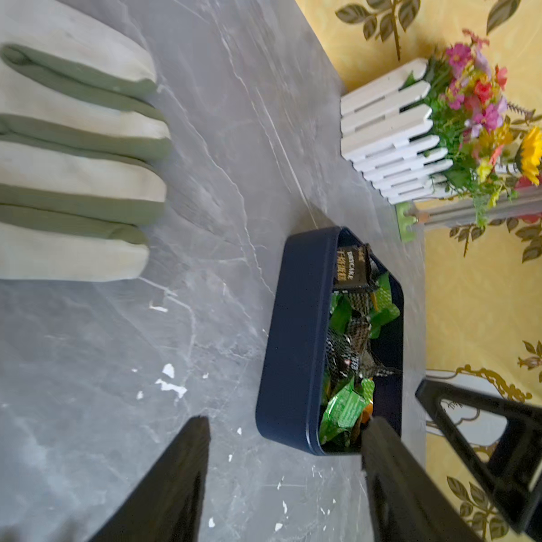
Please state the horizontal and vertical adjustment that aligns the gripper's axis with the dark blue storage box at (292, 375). right by 1.0 centimeters, down by 10.1 centimeters
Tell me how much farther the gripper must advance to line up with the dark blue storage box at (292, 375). about 12.0 centimeters
